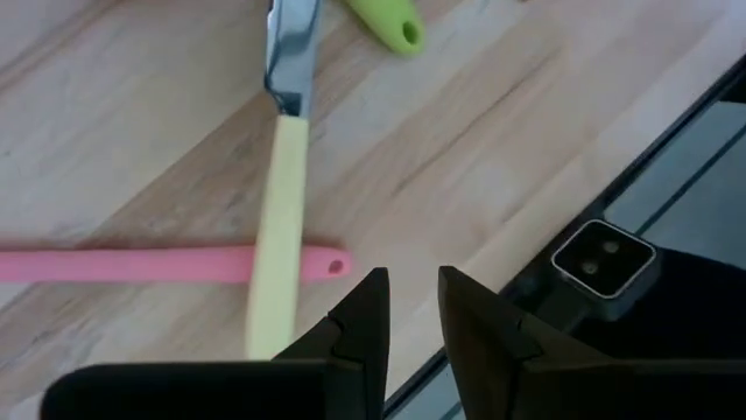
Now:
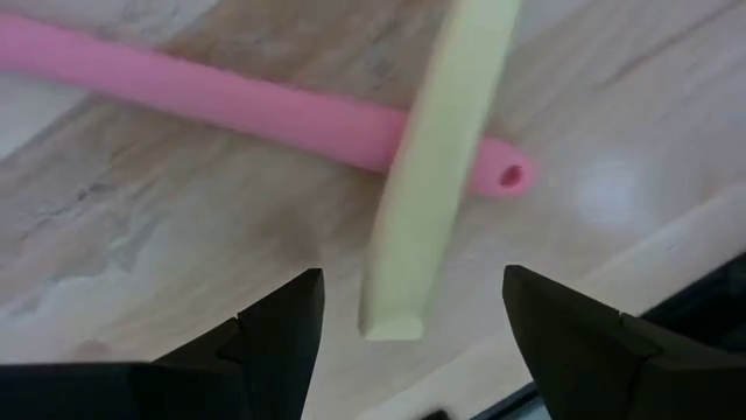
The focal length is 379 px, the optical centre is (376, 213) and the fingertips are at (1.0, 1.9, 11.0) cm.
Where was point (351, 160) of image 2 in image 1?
[225, 280]
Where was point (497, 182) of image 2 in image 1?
[326, 272]
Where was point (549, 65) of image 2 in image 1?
[348, 196]
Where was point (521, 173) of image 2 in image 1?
[342, 263]
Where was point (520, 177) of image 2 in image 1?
[342, 266]
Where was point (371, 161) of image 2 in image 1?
[238, 279]
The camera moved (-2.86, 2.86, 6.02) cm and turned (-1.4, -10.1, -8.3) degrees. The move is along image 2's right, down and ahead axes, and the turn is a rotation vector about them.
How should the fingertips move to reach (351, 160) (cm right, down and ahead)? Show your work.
Same point in image 1: (225, 280)
Lens distortion: small
With the camera's turn undone = (225, 280) rotated by (1.4, 10.1, 8.3) degrees = (291, 251)
Disparity in y = 251 - 160 = 91 px
Pixels from centre = 251 - 213 = 38 px
Depth = (focal length * move down - pixels from centre * move ahead) / disparity = (379 * 2.86 - 38 * 6.02) / 91 = (1083.94 - 228.76) / 91 = 855.18 / 91 = 9.4 cm
Right of the camera = (x - centre x) * depth / focal length = (351 - 376) * 9.4 / 379 = -0.6 cm
Down from the camera = (y - centre y) * depth / focal length = (160 - 213) * 9.4 / 379 = -1.3 cm
From the fingertips = (right, down, depth) - fingertips = (-0.6, -1.3, 9.4) - (1.0, 1.9, 11.0) = (-1.6, -3.2, -1.6) cm
If I closed now, would that point be between the fingertips? no
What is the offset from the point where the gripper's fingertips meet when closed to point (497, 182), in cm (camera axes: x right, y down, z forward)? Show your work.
Same point in image 1: (326, 272)
Lens distortion: small
With the camera's turn undone = (326, 272) rotated by (1.4, 10.1, 8.3) degrees = (386, 259)
Disparity in x = 386 - 497 = -111 px
Pixels from centre = 386 - 376 = 10 px
Depth = (focal length * move right - pixels from centre * move ahead) / disparity = (379 * (-2.86) - 10 * 6.02) / (-111) = (-1083.94 - 60.2) / (-111) = -1144.14 / (-111) = 10.3 cm
Right of the camera = (x - centre x) * depth / focal length = (497 - 376) * 10.3 / 379 = 3.3 cm
Down from the camera = (y - centre y) * depth / focal length = (182 - 213) * 10.3 / 379 = -0.8 cm
From the fingertips = (right, down, depth) - fingertips = (3.3, -0.8, 10.3) - (1.0, 1.9, 11.0) = (2.3, -2.7, -0.7) cm
If I closed now, would that point be between the fingertips? no
